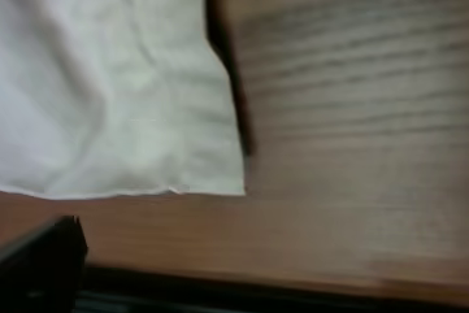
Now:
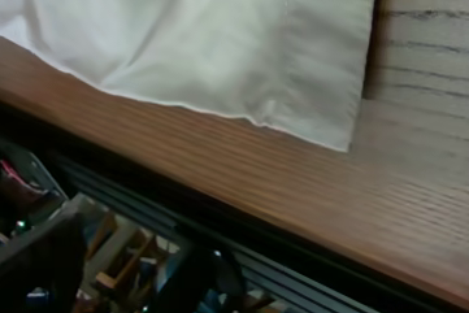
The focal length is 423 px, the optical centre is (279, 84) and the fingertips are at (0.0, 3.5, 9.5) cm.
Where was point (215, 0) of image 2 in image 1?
[128, 114]
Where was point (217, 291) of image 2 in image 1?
out of view
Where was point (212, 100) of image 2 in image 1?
[142, 183]
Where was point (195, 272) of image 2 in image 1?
out of view
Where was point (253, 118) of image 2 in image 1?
[175, 188]
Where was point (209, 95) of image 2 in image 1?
[139, 179]
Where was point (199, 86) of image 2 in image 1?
[129, 175]
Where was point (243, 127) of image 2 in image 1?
[171, 200]
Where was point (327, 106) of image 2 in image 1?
[223, 166]
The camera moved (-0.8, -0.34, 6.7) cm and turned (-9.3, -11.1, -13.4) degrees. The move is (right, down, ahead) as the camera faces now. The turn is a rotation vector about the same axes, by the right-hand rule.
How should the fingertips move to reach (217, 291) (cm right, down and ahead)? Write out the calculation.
In image 1: out of view, so can't triangulate
Estimated depth ≈ 28.9 cm
Right of the camera ≈ -4.3 cm
Down from the camera ≈ 14.3 cm
Offset = (right, down, depth) - fingertips = (-4.3, 14.3, 28.9) - (0.0, 3.5, 9.5) = (-4.3, 10.8, 19.4) cm
Between the fingers? no
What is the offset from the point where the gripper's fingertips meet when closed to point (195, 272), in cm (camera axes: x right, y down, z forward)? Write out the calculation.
In image 1: out of view, so can't triangulate
Estimated depth ≈ 27.5 cm
Right of the camera = (x - centre x) × depth / focal length = (195 - 279) × 27.5 / 423 = -5.5 cm
Down from the camera = (y - centre y) × depth / focal length = (272 - 84) × 27.5 / 423 = 12.2 cm
Offset = (right, down, depth) - fingertips = (-5.5, 12.2, 27.5) - (0.0, 3.5, 9.5) = (-5.5, 8.7, 18.0) cm
Between the fingers? no
